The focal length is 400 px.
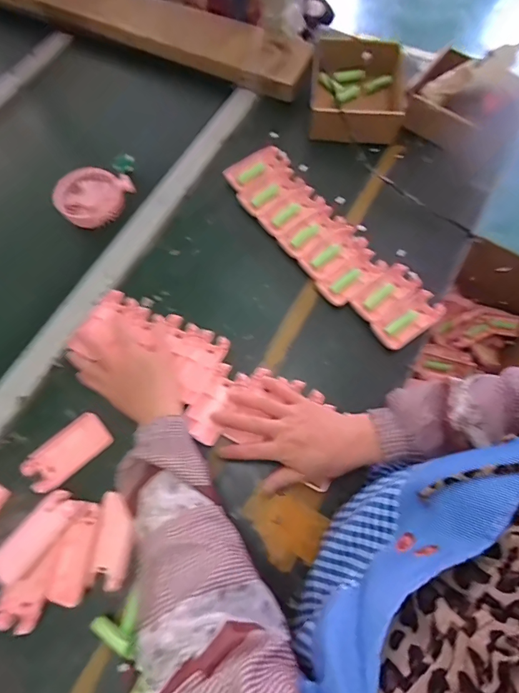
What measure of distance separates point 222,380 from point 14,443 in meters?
0.26

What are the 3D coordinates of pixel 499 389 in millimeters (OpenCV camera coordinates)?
(243, 44, 409)

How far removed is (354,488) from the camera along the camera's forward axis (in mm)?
483

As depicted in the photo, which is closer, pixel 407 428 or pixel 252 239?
pixel 407 428

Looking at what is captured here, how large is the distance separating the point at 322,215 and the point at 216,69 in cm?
33.1

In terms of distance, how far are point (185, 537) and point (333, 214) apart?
0.45 meters

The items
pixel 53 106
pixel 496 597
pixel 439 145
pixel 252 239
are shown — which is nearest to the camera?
pixel 496 597

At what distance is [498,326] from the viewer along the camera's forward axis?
0.79 metres

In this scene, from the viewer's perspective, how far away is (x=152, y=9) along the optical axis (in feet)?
2.37

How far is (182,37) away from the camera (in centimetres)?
70.1

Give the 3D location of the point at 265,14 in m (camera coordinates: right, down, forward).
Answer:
(0.010, -0.541, 0.655)

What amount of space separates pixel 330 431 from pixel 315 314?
17.9 cm

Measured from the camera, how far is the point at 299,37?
63.5 centimetres

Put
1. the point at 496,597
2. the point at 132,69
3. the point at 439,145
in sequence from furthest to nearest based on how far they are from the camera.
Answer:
the point at 132,69 → the point at 439,145 → the point at 496,597

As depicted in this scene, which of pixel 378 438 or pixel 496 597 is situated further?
pixel 378 438

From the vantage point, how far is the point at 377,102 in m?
0.68

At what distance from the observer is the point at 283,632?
1.104 ft

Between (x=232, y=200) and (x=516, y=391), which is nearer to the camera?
(x=516, y=391)

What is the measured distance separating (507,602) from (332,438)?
8.56 inches

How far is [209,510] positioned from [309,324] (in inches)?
10.70

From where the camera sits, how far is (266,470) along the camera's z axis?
0.46m

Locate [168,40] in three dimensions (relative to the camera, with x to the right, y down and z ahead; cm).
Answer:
(-16.1, -54.4, 71.1)

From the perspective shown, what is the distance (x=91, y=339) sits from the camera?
49.5cm
